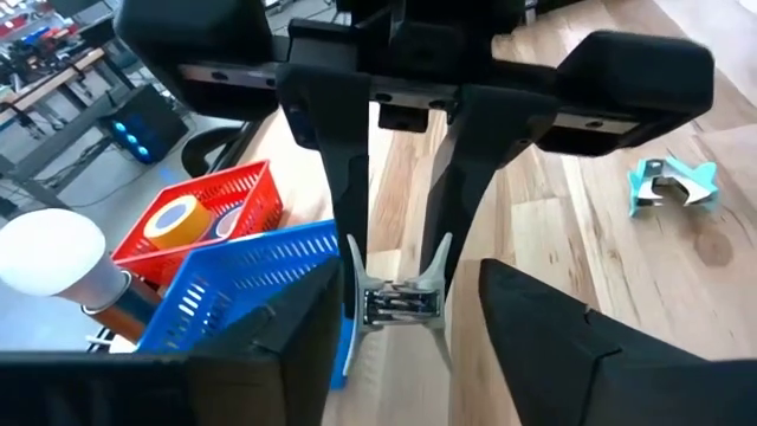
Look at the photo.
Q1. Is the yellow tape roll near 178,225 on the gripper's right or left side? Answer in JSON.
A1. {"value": "left"}

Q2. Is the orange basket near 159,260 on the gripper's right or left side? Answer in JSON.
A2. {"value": "left"}

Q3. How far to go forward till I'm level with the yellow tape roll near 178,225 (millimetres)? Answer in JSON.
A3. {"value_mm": 258}

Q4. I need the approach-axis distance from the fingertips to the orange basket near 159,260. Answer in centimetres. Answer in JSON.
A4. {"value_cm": 21.9}

